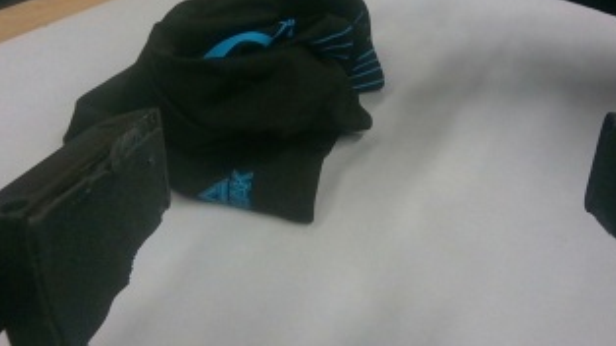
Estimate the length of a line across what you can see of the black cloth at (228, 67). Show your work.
Real size: about 14.3 cm
Endpoints: (151, 31), (361, 130)
Apparent size = sqrt((361 - 151)^2 + (130 - 31)^2) = 232 px
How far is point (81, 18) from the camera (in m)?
0.394
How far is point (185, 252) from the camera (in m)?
0.226
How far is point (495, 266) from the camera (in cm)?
23.6
